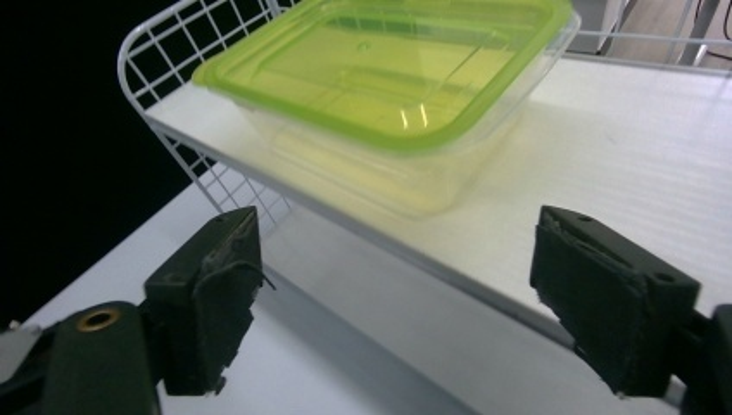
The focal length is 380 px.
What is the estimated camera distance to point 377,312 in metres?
0.339

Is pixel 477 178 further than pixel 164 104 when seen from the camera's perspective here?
No

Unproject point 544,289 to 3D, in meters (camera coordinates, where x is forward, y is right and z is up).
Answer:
(0.090, 0.043, -0.020)

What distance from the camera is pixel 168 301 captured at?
6.6cm

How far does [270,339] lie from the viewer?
0.365 m

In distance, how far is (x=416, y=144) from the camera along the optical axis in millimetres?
113

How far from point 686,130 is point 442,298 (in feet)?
0.719

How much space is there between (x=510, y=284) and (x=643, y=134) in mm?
93

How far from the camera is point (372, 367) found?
0.323 m

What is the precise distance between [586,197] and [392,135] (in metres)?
0.084

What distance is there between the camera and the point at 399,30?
0.201 meters

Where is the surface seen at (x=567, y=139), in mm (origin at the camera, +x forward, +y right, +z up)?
(167, 90, 30)

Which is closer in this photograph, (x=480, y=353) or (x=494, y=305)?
(x=494, y=305)

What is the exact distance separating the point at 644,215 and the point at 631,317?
0.090m

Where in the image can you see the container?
[389, 95]

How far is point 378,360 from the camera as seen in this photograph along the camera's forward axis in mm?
325

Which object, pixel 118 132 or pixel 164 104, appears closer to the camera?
pixel 164 104

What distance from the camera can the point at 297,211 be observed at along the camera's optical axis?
0.450 m
